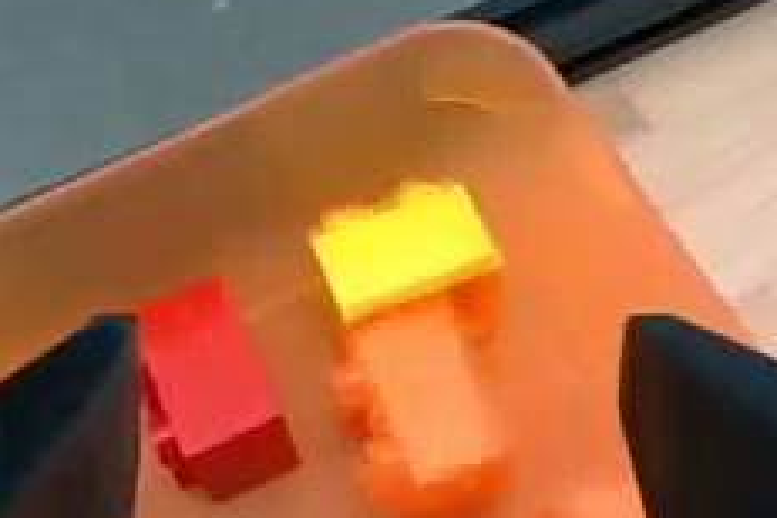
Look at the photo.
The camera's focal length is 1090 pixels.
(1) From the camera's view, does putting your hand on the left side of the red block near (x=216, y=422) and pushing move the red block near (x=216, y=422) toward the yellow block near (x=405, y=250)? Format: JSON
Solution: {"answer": "yes"}
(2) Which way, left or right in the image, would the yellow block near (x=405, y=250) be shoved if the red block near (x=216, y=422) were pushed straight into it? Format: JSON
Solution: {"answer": "right"}
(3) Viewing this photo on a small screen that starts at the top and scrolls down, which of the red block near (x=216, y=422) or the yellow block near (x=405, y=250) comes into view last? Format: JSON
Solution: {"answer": "the red block"}
